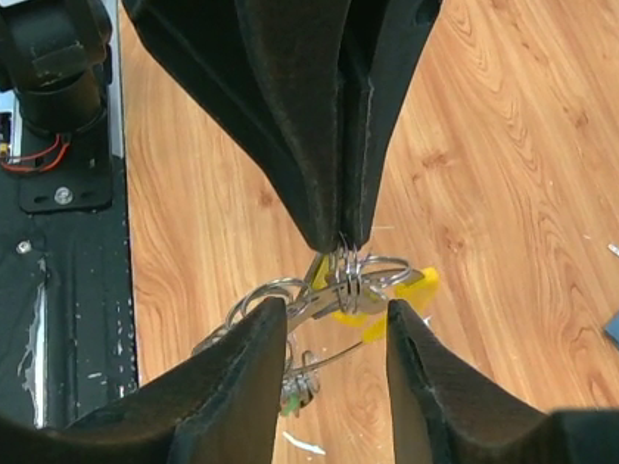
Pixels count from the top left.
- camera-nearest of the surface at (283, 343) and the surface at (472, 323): The surface at (283, 343).
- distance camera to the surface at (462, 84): 60.3 cm.
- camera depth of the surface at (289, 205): 16.4 cm.
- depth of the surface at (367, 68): 11.1 cm.
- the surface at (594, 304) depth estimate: 49.4 cm.
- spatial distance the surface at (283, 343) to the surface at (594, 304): 44.2 cm.
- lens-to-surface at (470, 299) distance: 48.5 cm.
